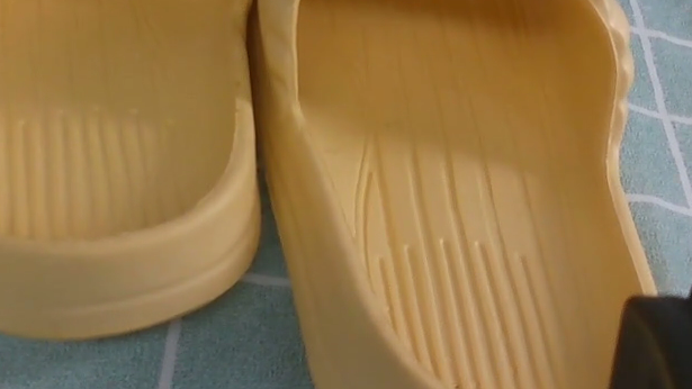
Please compare the point at (364, 162) and the point at (126, 327) and say which is nearer to the camera. point at (126, 327)
Please compare the point at (519, 91) and the point at (451, 365) and say which is nearer to the camera. point at (451, 365)
Please compare the point at (636, 82) and the point at (119, 214) and say which is nearer to the camera. point at (119, 214)
What's the camera depth reading for the point at (161, 53), in millimetres? Just the number. 278
